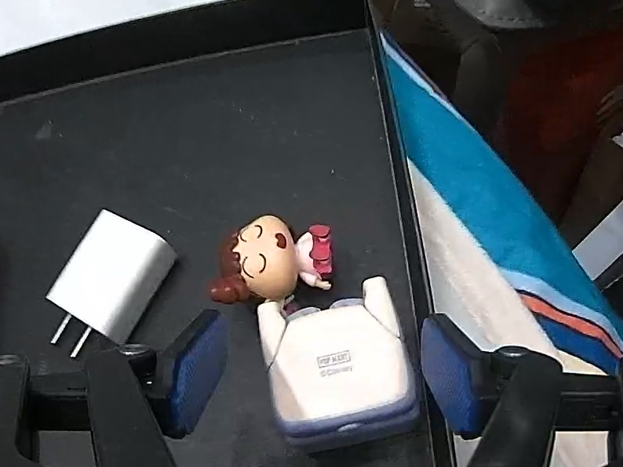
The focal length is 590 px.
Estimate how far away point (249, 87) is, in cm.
29.1
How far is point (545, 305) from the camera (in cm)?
20.9
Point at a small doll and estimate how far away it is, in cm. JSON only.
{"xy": [260, 258], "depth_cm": 20.5}
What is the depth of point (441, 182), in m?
0.25
